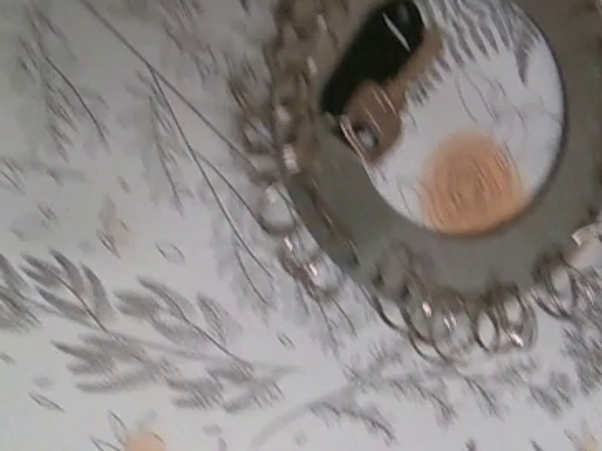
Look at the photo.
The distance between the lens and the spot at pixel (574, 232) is 24.7 cm.
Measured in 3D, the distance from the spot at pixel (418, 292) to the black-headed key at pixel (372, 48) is 8.3 cm.
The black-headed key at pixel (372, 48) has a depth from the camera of 21.2 cm.
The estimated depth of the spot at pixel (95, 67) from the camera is 18.7 cm.
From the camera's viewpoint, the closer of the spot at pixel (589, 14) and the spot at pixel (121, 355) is the spot at pixel (121, 355).
